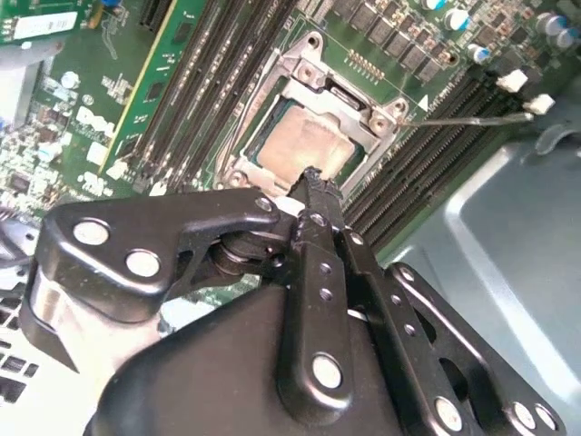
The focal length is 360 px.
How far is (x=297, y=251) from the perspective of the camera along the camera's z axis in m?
0.098

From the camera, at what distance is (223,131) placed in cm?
19.5

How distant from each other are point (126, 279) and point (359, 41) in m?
0.156

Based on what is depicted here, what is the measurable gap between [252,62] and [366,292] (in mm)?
130

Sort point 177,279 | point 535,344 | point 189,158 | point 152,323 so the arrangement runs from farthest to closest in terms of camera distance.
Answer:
point 189,158, point 535,344, point 177,279, point 152,323

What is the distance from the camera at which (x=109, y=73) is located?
0.180m

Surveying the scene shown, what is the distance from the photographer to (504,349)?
14.7 centimetres

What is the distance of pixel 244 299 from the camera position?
0.261 feet

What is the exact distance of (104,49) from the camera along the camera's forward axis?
0.570 ft

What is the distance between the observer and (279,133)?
0.620 ft

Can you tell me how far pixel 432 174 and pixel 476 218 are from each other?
1.34 inches

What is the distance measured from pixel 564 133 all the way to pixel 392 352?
0.159 metres

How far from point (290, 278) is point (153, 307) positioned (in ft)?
0.111

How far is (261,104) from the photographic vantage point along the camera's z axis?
18.6 cm

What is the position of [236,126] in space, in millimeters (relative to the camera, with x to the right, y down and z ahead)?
(-28, -48, 193)

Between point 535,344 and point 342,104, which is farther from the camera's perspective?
point 342,104

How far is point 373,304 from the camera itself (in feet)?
0.298

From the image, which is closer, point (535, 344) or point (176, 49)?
point (535, 344)

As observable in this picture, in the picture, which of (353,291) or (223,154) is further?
(223,154)

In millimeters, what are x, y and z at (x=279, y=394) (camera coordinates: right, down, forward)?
(-2, 31, 62)

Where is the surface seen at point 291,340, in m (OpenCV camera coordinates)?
(0.001, 0.023, 0.067)

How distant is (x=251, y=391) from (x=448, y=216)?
186 mm

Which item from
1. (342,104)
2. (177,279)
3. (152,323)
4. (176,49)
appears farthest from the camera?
(342,104)
